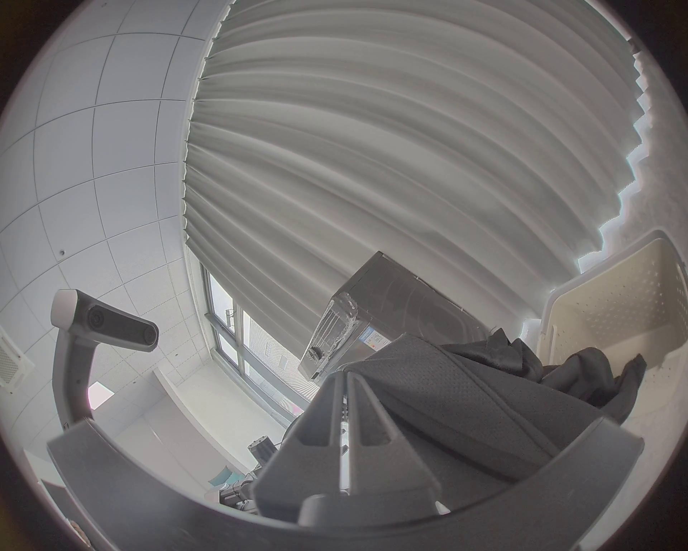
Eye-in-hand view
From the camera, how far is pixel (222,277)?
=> 1.589 meters
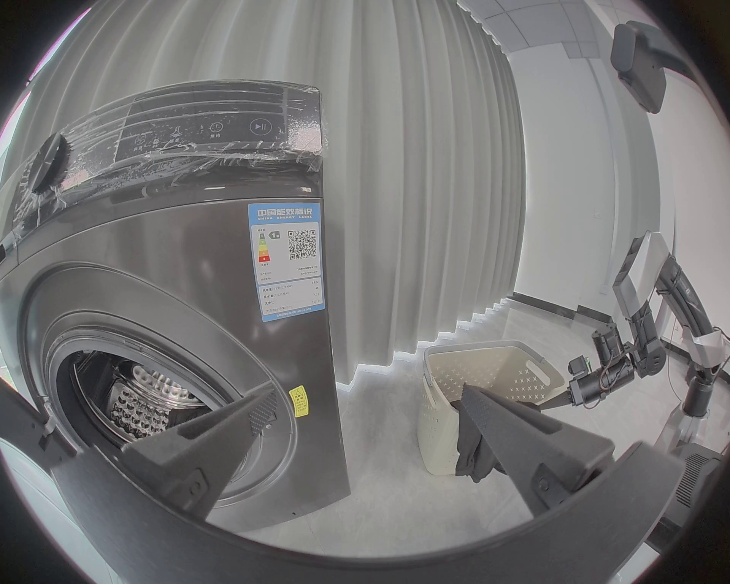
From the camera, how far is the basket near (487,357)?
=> 0.573 meters
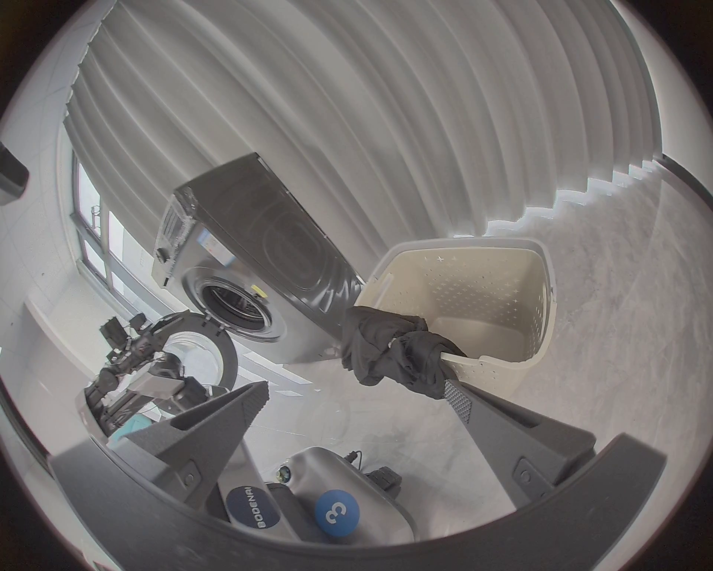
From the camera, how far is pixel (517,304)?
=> 0.406 meters
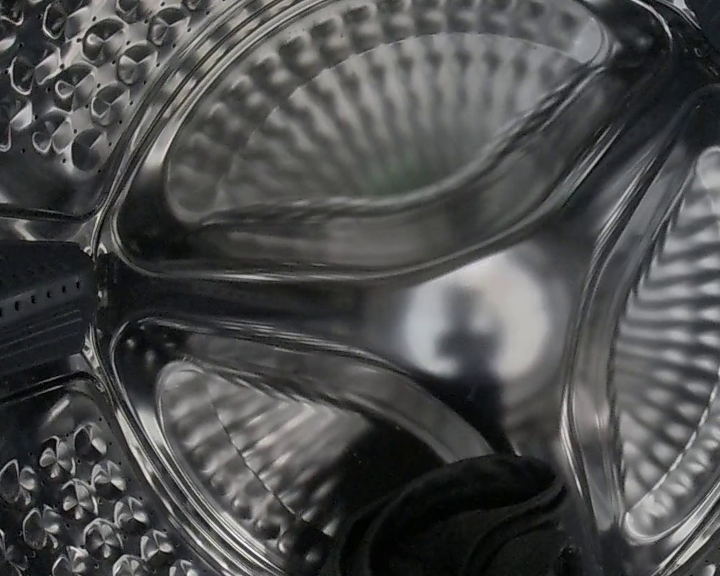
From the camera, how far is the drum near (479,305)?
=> 0.172 meters
